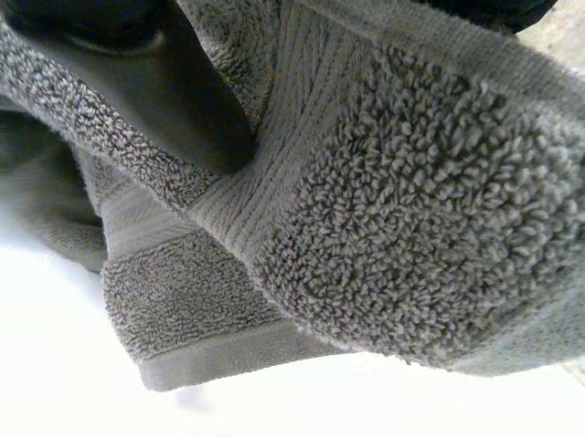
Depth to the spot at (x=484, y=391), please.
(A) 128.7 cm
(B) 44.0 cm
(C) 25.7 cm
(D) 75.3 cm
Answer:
B
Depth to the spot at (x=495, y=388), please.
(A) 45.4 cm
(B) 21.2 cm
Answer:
A
